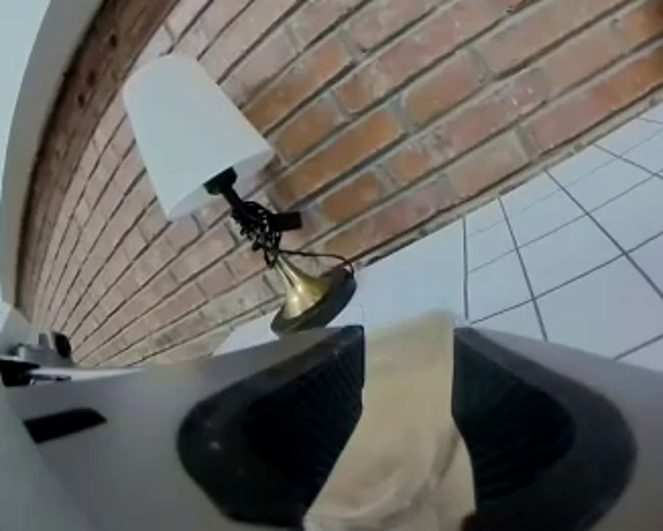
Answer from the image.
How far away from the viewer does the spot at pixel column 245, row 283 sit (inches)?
About 24.6 in
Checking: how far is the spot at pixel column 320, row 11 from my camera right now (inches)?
About 12.7 in
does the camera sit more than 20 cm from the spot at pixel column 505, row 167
Yes
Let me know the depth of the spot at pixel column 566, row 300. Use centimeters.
About 16.0 cm
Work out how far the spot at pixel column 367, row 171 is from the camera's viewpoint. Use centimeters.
About 41.5 cm
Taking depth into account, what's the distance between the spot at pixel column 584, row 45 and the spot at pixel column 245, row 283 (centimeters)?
About 67.9 cm
